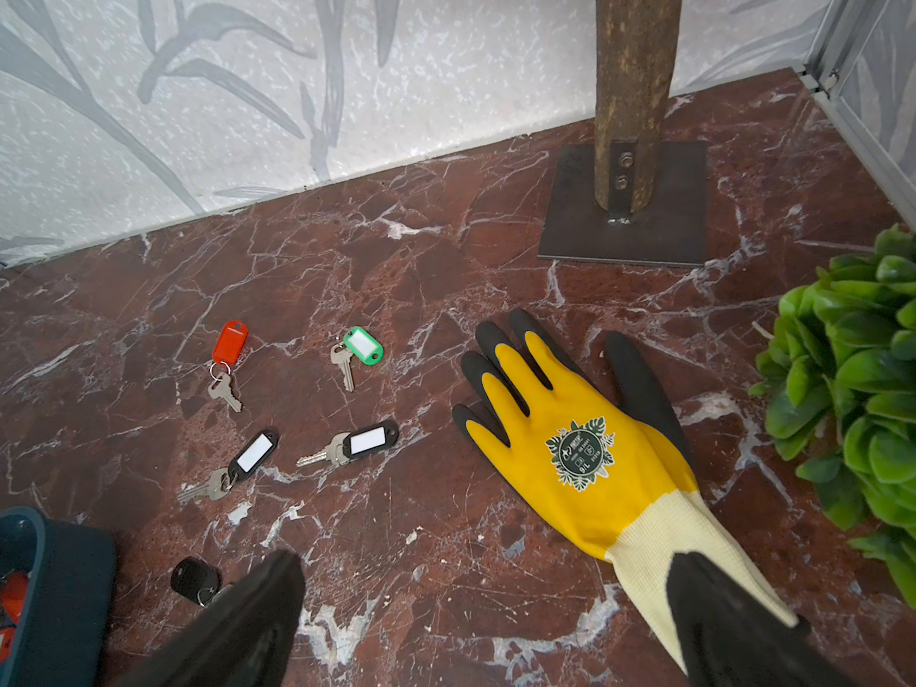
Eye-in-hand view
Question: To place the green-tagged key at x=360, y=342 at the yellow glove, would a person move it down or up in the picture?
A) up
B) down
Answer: B) down

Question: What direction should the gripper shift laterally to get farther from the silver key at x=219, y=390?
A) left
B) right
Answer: B) right

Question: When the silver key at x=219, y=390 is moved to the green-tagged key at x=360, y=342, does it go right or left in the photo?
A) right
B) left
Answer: A) right

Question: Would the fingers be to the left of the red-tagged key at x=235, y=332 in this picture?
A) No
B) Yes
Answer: A) No

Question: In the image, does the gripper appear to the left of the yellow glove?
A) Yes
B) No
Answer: A) Yes

